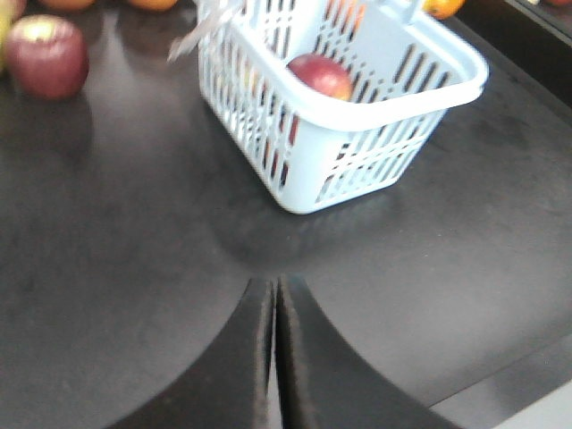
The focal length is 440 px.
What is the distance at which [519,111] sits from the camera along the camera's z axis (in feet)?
2.10

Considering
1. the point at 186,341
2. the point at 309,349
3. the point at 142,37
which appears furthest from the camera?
the point at 142,37

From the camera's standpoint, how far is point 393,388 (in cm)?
6.9

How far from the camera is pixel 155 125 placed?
47.4cm

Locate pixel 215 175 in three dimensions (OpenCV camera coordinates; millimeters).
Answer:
(-58, -24, 443)

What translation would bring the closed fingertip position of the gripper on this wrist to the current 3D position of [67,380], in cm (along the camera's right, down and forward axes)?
(-13.5, 8.8, 17.2)

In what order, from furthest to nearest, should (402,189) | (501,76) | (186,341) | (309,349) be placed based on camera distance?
(501,76), (402,189), (186,341), (309,349)

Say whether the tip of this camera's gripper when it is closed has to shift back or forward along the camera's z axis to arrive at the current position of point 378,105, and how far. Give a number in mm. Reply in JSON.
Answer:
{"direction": "forward", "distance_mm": 201}

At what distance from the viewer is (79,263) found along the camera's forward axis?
35.0 cm

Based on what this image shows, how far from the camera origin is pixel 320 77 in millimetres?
479

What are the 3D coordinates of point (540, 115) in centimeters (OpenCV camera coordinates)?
(38.7, -12.3, 64.3)

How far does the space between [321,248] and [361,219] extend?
61 mm

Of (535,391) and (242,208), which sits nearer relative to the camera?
(535,391)

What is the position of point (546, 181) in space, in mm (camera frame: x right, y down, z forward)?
(334, -23, 543)

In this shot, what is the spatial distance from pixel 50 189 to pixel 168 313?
0.16 meters

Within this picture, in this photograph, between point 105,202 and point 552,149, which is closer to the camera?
point 105,202

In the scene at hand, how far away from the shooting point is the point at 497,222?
48.0cm

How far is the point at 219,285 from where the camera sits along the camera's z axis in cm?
36.2

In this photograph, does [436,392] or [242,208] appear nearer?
[436,392]

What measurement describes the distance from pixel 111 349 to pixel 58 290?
0.205ft

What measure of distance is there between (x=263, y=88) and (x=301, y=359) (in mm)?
328

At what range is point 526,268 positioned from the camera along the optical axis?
44.4 cm

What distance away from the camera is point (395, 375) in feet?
1.12

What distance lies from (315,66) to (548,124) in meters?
0.38

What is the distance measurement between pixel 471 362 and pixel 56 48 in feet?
1.53

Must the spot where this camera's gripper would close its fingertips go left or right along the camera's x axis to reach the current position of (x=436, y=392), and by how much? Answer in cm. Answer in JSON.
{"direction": "right", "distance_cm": 12.4}

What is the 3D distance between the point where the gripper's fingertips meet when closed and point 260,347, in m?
0.04
